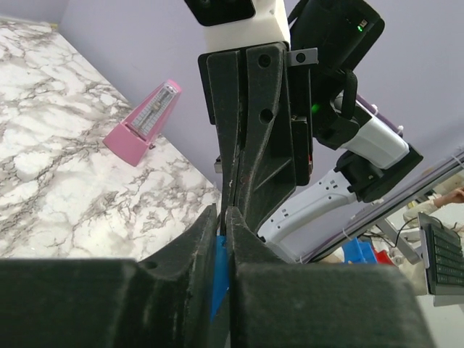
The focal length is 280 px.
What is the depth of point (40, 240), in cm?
41.6
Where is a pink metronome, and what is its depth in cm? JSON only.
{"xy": [133, 137], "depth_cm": 63.1}
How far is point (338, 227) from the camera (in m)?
0.848
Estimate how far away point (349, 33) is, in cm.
22.4
